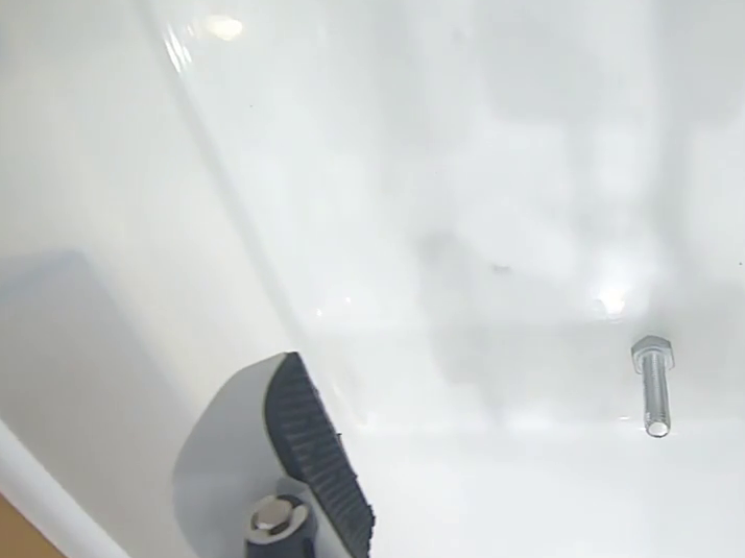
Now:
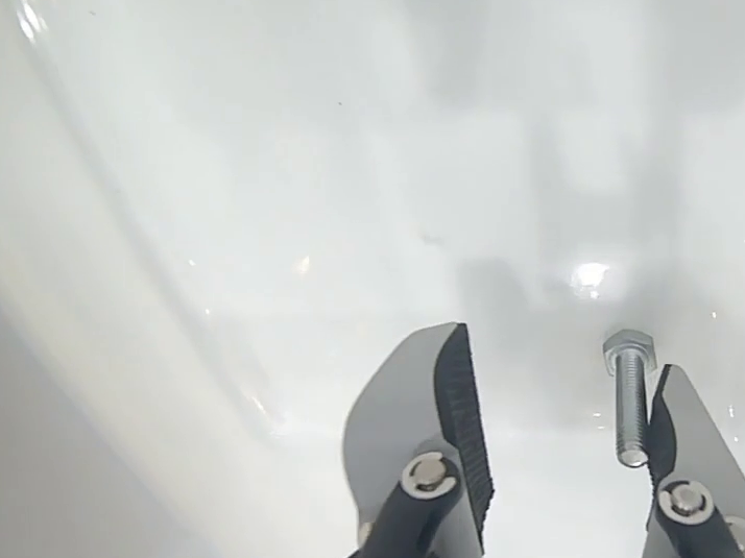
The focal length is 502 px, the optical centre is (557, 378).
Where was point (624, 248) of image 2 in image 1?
[644, 259]
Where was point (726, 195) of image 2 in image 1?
[723, 224]
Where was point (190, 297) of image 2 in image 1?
[297, 316]
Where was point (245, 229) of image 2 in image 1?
[348, 260]
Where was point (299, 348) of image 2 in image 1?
[382, 356]
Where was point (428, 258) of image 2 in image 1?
[491, 279]
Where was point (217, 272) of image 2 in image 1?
[322, 295]
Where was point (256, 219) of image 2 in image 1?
[357, 252]
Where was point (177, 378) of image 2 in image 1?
hidden
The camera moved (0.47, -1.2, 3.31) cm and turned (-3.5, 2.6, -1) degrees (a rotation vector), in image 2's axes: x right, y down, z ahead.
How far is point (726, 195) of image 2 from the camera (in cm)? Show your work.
In image 1: (723, 224)
Lens distortion: small
Corrected for the turn = (723, 224) rotated by (3.5, -2.6, 1) degrees = (704, 195)
Parallax in x = 704 − 726 = -22 px
Pixels from centre = 704 − 557 = 147 px
Depth = (focal length × move right − pixels from centre × move ahead) / parallax = (502 × 0.47 − 147 × 3.31) / (-22) = (235.94 − 486.57) / (-22) = -250.63 / (-22) = 11.4 cm
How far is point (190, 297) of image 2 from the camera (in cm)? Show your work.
In image 1: (297, 316)
Lens distortion: too large to triangulate
Estimated depth ≈ 14.6 cm
